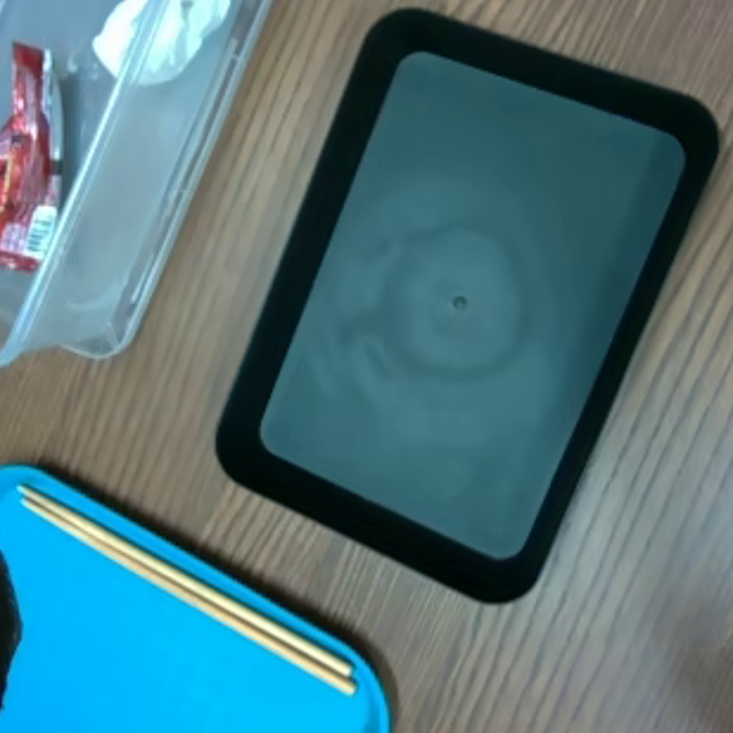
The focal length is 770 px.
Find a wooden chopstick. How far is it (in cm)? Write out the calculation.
Position in the image: (228, 610)
Endpoints: (24, 499), (354, 681)
Span in the image = sqrt((354 - 24)^2 + (681 - 499)^2) = 377 px
Actual span: about 23.8 cm
Distance from the camera = focal length * actual span / span in the image = 770 * 23.8 / 377 = 48.6 cm
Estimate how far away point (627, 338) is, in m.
0.408
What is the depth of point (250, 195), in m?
0.460
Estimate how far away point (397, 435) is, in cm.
43.8
